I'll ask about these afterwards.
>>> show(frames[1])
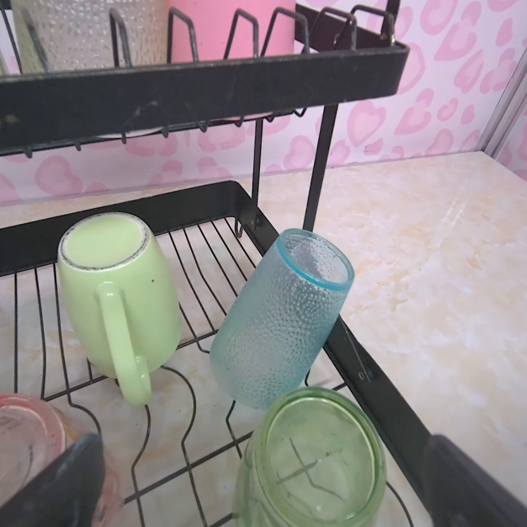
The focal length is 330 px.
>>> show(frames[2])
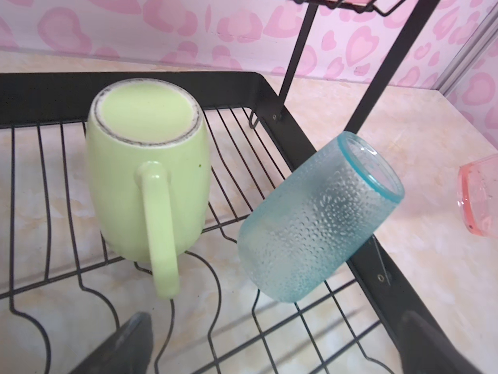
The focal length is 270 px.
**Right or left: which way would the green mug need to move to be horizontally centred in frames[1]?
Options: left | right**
right

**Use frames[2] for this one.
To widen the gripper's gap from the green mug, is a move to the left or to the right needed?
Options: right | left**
right

